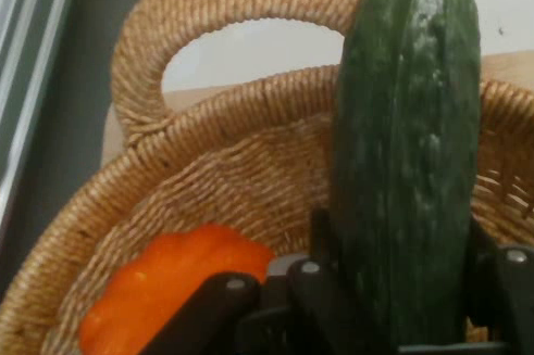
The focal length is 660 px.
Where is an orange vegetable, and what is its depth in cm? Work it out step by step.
Location: (146, 291)
Edge pixels: (81, 346), (241, 236)
Size in pixels = sqrt((241 - 81)^2 + (346 - 236)^2) = 194 px
Actual size ≈ 6.7 cm
Depth = focal length * actual size / size in pixels = 660 * 6.7 / 194 = 22.8 cm
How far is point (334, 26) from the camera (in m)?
0.196
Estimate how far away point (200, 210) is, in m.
0.271
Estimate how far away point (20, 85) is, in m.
0.481
